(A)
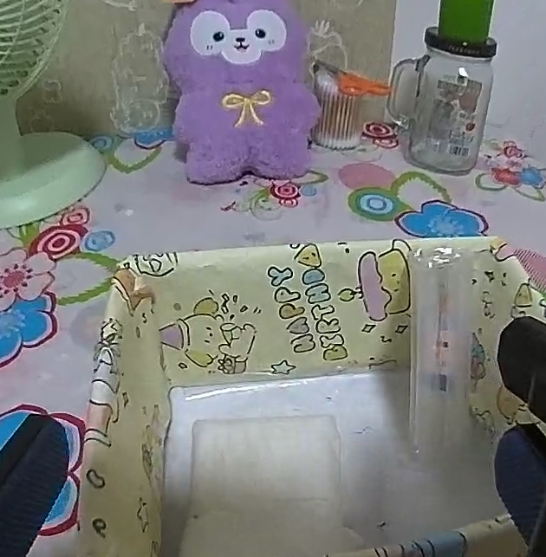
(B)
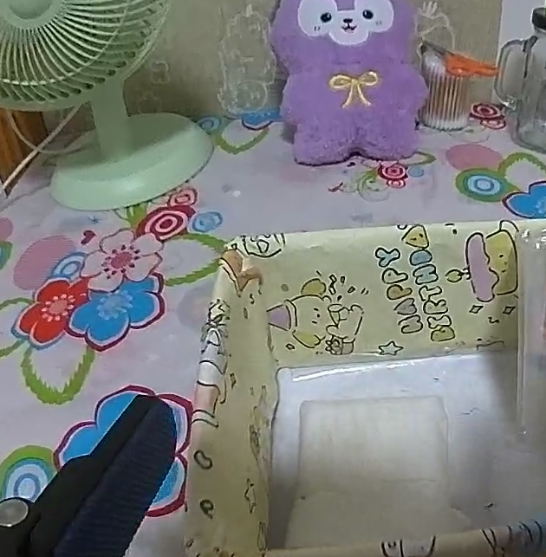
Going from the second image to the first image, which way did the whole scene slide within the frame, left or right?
left
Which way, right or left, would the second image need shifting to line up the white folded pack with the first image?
left
